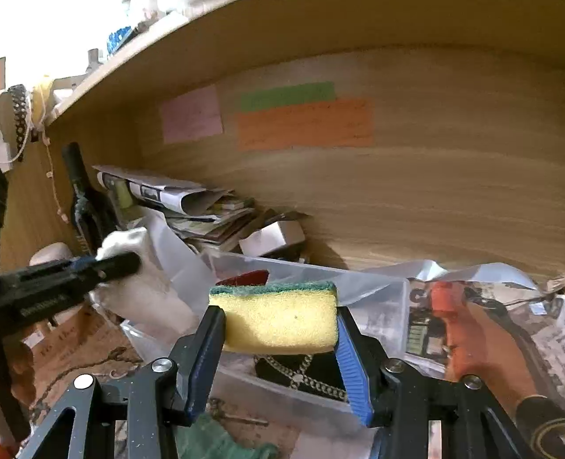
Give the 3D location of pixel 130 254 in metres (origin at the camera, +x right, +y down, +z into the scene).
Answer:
(-0.124, 0.019, 0.197)

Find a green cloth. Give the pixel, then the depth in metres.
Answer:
(226, 457), 0.158 metres

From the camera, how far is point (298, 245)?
40.1cm

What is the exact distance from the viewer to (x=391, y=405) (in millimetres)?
58

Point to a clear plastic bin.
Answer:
(372, 308)

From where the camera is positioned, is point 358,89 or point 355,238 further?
point 355,238

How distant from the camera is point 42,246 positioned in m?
0.33

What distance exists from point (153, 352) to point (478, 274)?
1.395 feet

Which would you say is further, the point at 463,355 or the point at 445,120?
the point at 445,120

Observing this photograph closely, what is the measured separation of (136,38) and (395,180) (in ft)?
1.09

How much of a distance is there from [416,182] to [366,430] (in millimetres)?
290

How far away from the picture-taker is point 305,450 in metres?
0.17

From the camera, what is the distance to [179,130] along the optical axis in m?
0.46

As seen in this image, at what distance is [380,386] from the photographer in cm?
6.6

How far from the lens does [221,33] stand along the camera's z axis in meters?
0.18

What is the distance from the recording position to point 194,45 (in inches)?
7.60

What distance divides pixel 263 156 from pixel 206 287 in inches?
8.43

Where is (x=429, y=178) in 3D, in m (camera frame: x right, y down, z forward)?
(0.188, -0.068, 0.309)

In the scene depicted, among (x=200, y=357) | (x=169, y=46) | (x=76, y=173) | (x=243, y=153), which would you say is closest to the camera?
(x=200, y=357)
